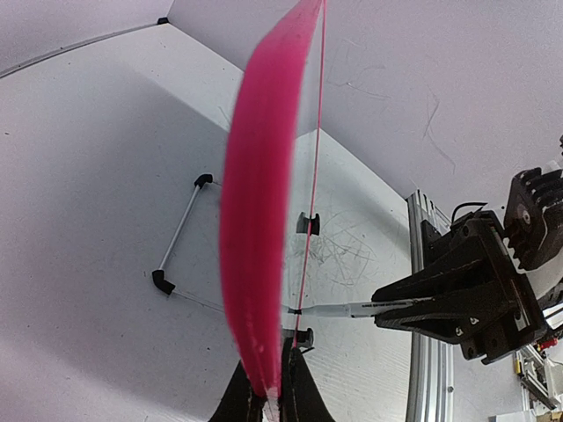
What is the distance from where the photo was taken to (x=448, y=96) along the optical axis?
533 millimetres

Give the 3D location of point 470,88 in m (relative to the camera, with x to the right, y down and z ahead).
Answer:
(0.414, -0.247, 0.505)

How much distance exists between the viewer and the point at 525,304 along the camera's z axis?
0.13m

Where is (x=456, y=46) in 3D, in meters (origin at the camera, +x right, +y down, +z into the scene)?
(0.368, -0.321, 0.467)

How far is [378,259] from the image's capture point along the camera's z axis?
0.47 metres

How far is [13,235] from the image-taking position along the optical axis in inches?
7.74

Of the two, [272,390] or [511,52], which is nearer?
[272,390]

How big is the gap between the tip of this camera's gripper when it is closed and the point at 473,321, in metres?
0.14

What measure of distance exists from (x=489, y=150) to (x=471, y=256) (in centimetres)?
57.6

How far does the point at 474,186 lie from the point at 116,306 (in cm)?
76.1

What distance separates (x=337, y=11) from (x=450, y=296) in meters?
0.56

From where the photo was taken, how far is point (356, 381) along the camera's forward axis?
305 mm

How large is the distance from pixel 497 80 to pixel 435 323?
585mm

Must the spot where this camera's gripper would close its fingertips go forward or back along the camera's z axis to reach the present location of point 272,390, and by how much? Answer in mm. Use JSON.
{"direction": "back", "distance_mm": 31}

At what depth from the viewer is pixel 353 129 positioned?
641 mm

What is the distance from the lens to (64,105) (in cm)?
30.2

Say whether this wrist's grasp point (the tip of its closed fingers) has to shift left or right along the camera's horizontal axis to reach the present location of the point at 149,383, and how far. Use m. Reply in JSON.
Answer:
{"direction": "left", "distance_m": 0.101}

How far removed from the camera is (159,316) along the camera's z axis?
0.788 ft

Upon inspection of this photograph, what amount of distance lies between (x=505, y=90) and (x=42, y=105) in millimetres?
818

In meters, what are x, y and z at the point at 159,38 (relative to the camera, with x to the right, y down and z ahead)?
(-0.230, -0.336, 0.508)

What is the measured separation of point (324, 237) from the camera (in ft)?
1.39

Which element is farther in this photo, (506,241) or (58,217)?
(58,217)

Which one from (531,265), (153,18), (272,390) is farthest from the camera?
(153,18)

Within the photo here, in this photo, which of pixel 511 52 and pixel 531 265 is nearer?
pixel 531 265

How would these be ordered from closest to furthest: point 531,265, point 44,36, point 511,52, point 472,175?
point 531,265 < point 44,36 < point 511,52 < point 472,175

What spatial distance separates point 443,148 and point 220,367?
62.9 cm

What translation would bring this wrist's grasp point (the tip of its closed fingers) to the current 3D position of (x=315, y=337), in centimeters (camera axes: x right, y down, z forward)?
(4.7, 9.8, 22.3)
